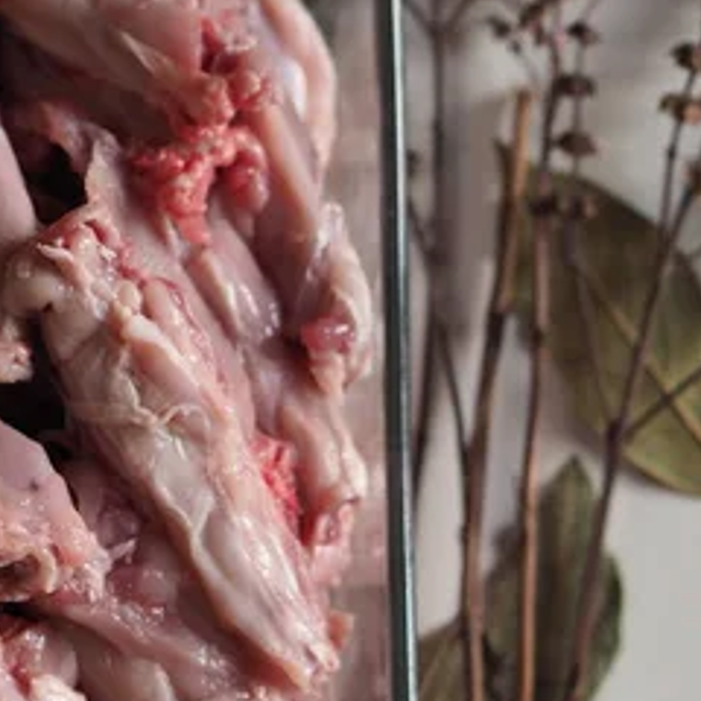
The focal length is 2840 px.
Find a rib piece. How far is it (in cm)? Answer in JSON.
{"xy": [162, 410], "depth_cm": 44.9}
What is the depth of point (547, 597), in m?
0.537
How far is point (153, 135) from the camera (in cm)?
46.8
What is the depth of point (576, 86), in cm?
52.8
